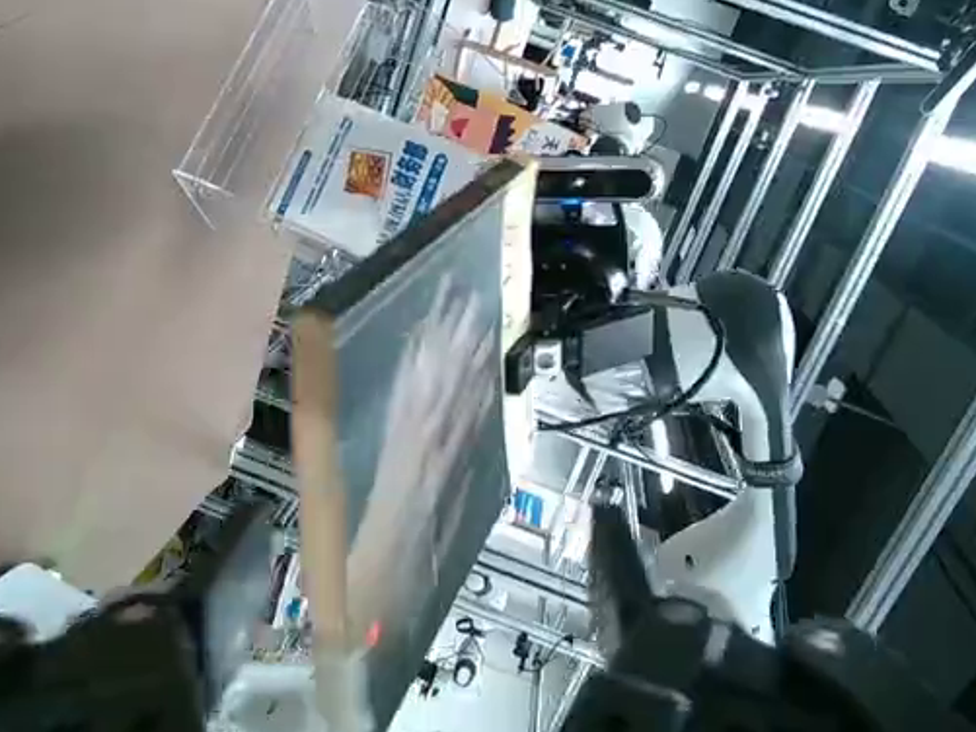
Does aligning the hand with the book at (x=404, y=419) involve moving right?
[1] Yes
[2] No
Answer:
[2]
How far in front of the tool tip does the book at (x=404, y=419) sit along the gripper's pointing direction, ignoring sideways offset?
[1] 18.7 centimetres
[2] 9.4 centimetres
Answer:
[2]
